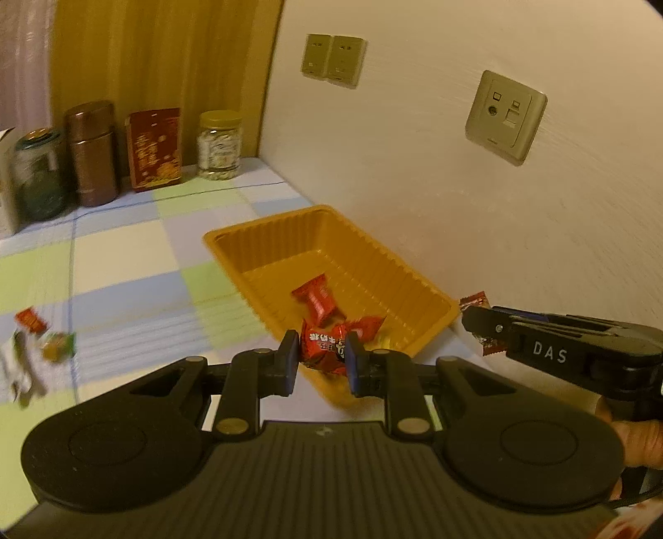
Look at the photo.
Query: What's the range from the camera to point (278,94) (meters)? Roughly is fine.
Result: Looks like 0.64 m.
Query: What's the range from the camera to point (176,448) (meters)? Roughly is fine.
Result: Looks like 0.05 m.
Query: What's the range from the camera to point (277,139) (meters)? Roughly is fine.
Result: Looks like 0.68 m.
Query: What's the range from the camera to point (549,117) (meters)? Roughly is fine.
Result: Looks like 0.24 m.
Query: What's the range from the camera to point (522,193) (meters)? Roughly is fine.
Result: Looks like 0.29 m.
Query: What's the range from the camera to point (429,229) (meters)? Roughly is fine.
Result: Looks like 0.42 m.
